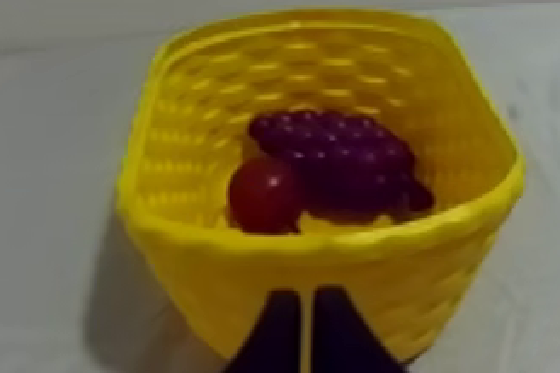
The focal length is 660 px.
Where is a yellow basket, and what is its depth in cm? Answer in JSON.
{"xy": [230, 275], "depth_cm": 25.9}
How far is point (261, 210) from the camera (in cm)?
39.0
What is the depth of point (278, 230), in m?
0.394
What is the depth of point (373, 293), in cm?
26.7
